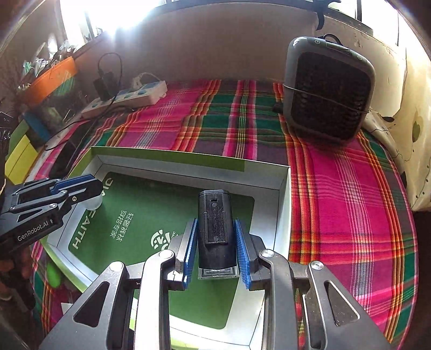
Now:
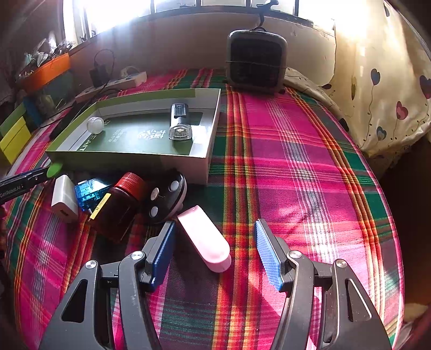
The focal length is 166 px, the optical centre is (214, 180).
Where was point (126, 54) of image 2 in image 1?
[140, 56]
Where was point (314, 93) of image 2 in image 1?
[381, 136]
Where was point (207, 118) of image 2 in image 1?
[264, 213]
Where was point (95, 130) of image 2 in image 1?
[92, 206]
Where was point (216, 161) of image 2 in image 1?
hidden
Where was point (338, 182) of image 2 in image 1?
[384, 310]
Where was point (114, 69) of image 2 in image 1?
[126, 75]
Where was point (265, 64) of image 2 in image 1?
[345, 105]
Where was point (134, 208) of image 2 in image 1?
out of view
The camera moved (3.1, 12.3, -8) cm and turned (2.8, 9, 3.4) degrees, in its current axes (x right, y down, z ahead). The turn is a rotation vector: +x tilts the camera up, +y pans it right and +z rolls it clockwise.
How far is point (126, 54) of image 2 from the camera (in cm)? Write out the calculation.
Match in image 1: (140, 56)
Lens distortion: too large to triangulate
Depth ≈ 36.5 cm
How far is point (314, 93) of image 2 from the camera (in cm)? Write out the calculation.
Match in image 1: (381, 136)
Lens distortion: too large to triangulate
Depth ≈ 30.8 cm
